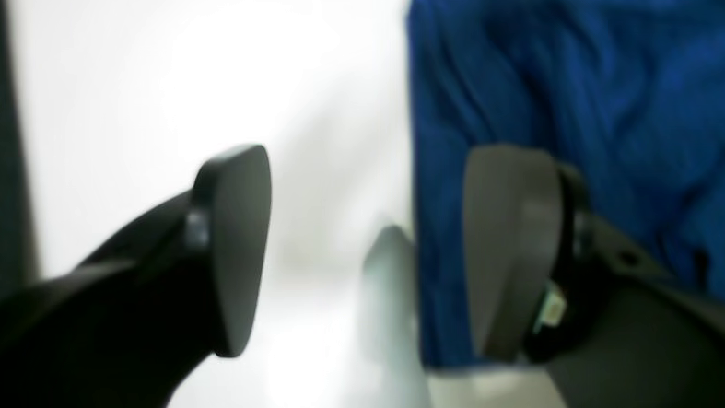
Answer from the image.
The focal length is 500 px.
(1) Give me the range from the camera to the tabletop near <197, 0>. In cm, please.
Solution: about 18.0 cm
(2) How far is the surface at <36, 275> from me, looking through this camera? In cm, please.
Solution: about 19.0 cm
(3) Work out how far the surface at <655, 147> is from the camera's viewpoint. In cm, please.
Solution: about 16.1 cm
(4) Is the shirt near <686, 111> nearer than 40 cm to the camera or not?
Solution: yes
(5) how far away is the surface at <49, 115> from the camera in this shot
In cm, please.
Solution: about 18.8 cm
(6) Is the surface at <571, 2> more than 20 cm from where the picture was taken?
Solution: no
